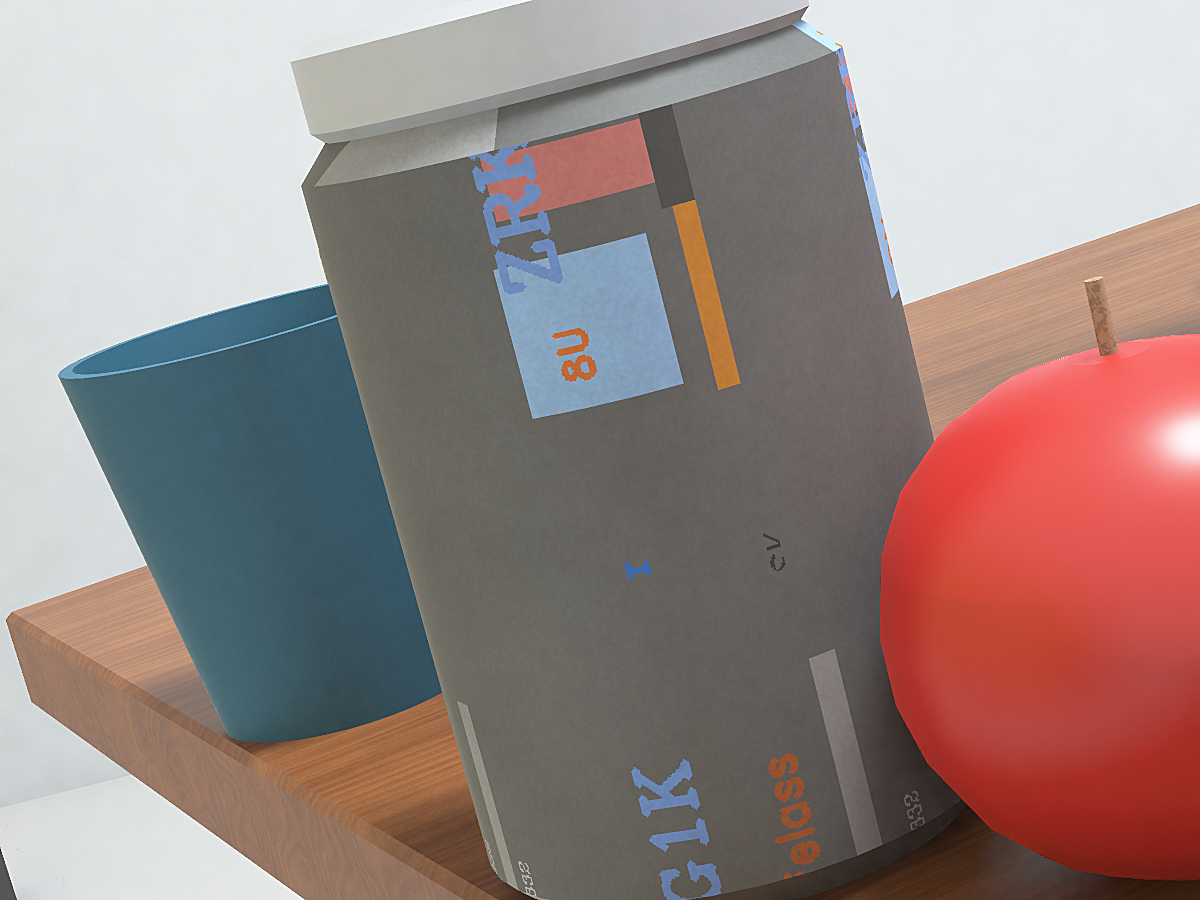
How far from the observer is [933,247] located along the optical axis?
273.4cm

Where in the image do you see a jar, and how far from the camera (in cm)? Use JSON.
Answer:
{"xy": [635, 429], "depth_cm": 33.2}

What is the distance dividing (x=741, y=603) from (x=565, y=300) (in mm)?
49

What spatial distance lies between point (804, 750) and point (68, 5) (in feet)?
8.073

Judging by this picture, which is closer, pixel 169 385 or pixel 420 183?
pixel 420 183

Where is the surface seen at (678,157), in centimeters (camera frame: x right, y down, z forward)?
(1.1, -4.0, 32.7)

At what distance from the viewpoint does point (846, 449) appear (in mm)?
342

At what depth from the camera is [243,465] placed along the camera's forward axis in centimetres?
47.8

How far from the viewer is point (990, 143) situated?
2712 mm

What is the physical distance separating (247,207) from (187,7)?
0.751ft

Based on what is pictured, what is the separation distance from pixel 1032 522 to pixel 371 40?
0.369 feet

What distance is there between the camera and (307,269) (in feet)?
8.941

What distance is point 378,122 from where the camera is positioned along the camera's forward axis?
0.337m

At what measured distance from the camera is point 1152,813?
29.9 cm

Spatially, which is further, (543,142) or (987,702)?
(543,142)

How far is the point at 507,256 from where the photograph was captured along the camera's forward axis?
32.9 cm

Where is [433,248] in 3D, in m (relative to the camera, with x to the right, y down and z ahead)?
(-0.023, -0.028, 0.333)

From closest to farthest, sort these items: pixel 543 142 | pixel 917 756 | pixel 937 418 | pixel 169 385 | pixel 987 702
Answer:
1. pixel 987 702
2. pixel 543 142
3. pixel 917 756
4. pixel 169 385
5. pixel 937 418
